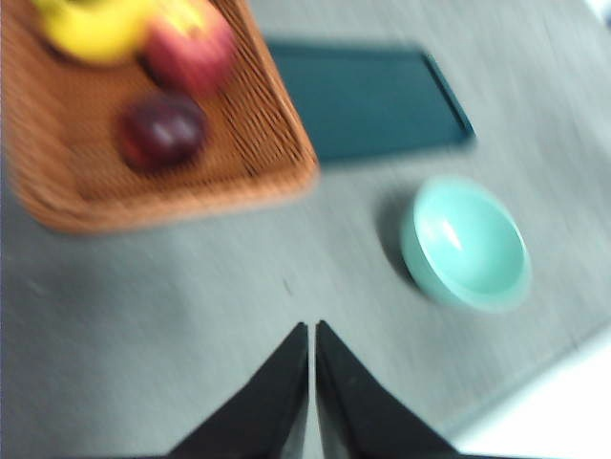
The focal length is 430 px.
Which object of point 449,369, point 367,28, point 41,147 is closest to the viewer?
point 41,147

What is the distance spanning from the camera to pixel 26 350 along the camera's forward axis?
0.26 meters

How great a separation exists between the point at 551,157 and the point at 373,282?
1.205 ft

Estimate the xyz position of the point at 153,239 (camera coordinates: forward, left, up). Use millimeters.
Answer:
(323, 118, -7)

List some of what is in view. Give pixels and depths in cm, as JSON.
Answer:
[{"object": "bananas", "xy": [93, 28], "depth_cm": 31.5}, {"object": "red apple", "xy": [189, 51], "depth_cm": 32.4}]

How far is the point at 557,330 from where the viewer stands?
0.45 m

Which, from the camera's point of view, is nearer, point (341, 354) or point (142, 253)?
point (341, 354)

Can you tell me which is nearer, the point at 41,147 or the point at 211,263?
the point at 41,147

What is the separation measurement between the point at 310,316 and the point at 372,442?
281 mm

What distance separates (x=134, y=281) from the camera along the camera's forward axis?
0.30 meters

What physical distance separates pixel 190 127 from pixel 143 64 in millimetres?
122

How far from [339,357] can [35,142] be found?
0.819 feet

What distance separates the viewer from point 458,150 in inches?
20.30

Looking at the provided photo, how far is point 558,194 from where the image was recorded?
1.836 feet

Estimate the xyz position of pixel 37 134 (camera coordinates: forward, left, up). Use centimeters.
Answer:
(26.7, 16.9, 5.9)

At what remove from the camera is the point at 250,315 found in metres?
0.33

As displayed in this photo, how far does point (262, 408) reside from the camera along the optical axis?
7.9 centimetres

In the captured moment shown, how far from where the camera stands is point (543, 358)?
0.43 m
